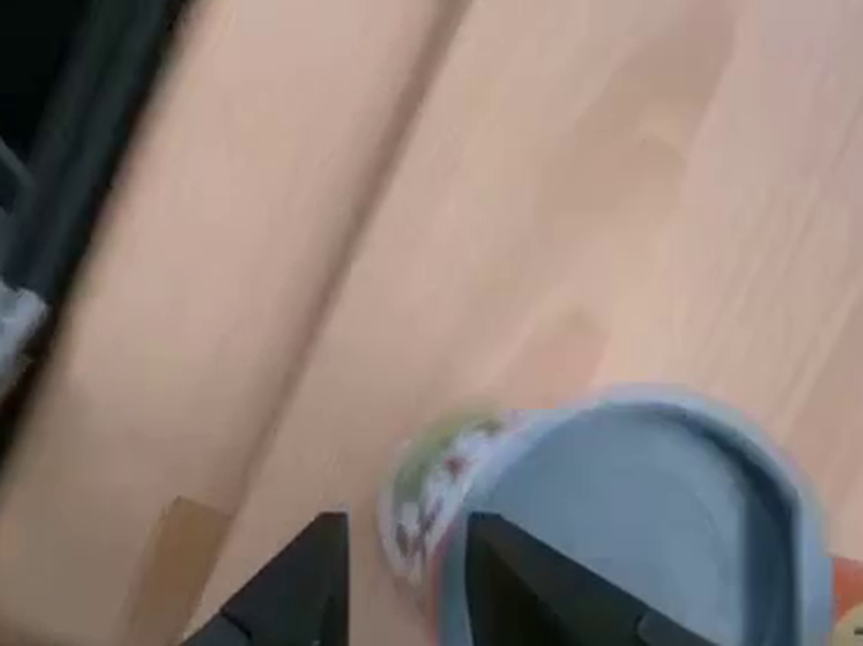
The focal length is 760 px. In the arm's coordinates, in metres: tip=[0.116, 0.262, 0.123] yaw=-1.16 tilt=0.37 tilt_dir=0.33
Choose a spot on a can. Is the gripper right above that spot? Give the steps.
Can: pixel (638, 477)
Going straight down, the gripper lands at: (384, 491)
Gap right in the picture ~ 0.036 m
Gap up in the picture ~ 0.010 m
Picture right, in the arm's axes = (cos(yaw), sin(yaw)) = (cos(-1.16), sin(-1.16)) = (0.399, -0.917)
Picture up, in the arm's axes = (-sin(yaw), cos(yaw)) = (0.917, 0.399)
Move = gap right * picture right + gap up * picture up = 0.036 * (0.399, -0.917) + 0.010 * (0.917, 0.399) = (0.024, -0.029) m
Target = tip + move = (0.116, 0.262) + (0.024, -0.029) = (0.140, 0.233) m
Length of the move = sqrt(0.024**2 + (-0.029)**2) = 0.038 m
Lined up (within 0.02 m)? 0.038 >= 0.02, so no
